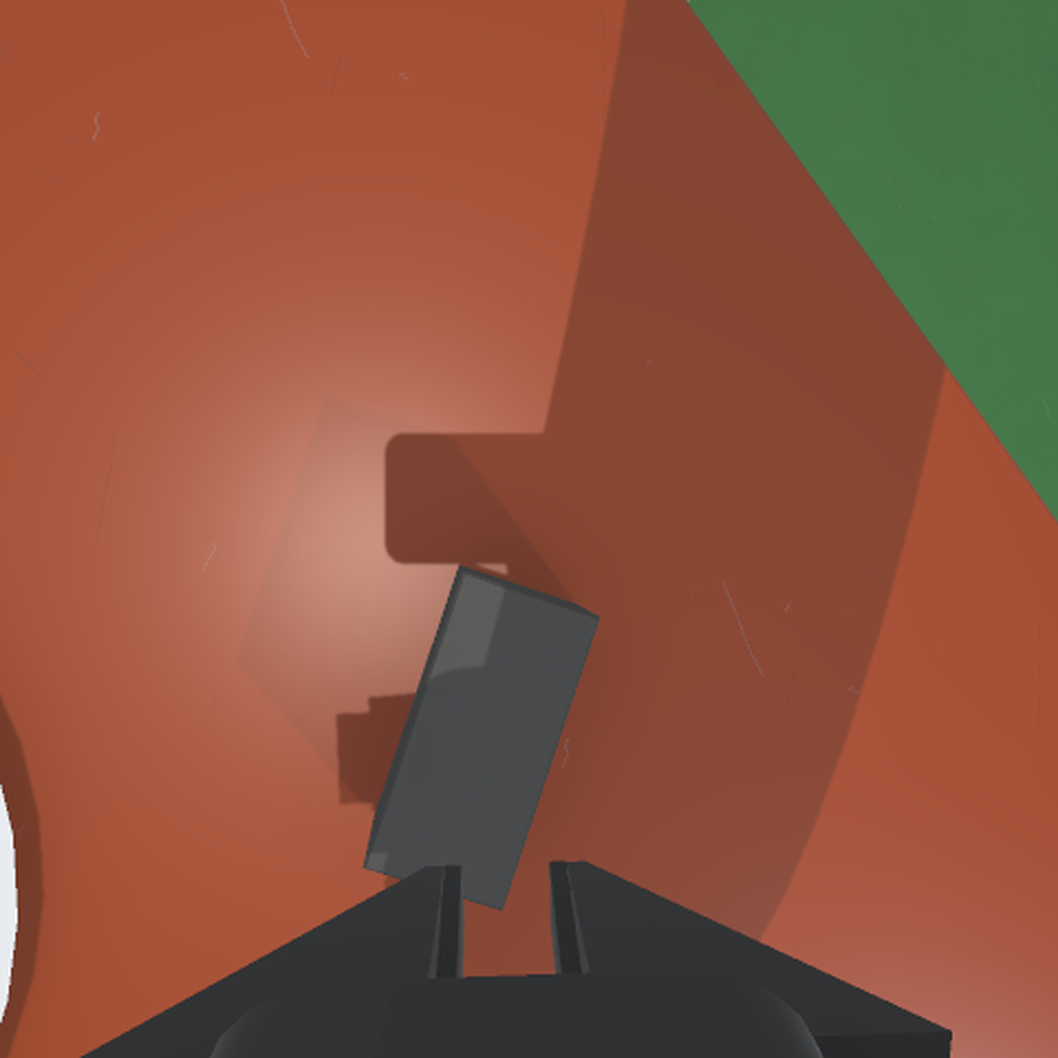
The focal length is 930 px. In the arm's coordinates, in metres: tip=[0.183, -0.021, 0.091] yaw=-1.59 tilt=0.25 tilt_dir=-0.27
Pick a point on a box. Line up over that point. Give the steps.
Box: at (481, 735)
Spot straight below the gripper: (473, 721)
Offset right in the image ≈ 0.002 m
Offset up in the image ≈ -0.003 m
Image right, in the arm's axes = (cos(yaw), sin(yaw)) = (cos(-1.59), sin(-1.59)) = (-0.019, -1.000)
Image up, in the arm's axes = (-sin(yaw), cos(yaw)) = (1.000, -0.019)
Move = offset right × image right + offset up × image up = 0.002 × (-0.019, -1.000) + (-0.003) × (1.000, -0.019) = (-0.003, -0.002) m
Goal = tip + move = (0.183, -0.021) + (-0.003, -0.002) = (0.180, -0.023) m
Distance to move = √((-0.003)² + (-0.002)²) = 0.004 m
Lined up already (within 0.02 m)? 0.004 < 0.02, so yes
